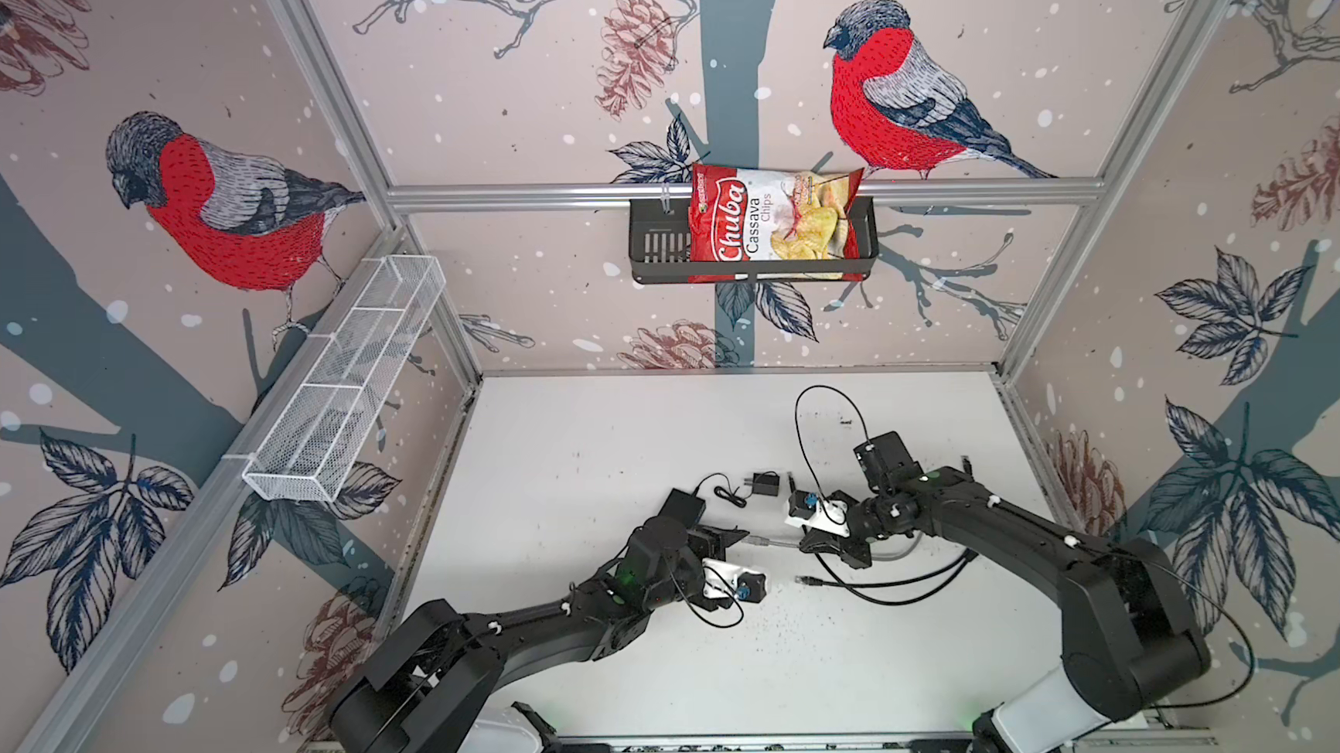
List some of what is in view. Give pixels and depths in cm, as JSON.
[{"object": "white wire mesh shelf", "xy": [305, 451], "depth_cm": 71.6}, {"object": "red cassava chips bag", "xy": [739, 213], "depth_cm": 90.9}]
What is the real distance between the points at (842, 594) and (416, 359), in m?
0.897
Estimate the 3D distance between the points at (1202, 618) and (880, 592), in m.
0.430
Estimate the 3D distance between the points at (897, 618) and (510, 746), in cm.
59.2
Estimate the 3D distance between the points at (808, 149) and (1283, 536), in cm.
83.3
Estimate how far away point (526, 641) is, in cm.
50.7
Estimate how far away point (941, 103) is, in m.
0.891
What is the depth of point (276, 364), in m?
0.741
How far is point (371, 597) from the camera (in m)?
0.923
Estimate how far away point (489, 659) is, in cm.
45.0
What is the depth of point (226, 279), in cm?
67.5
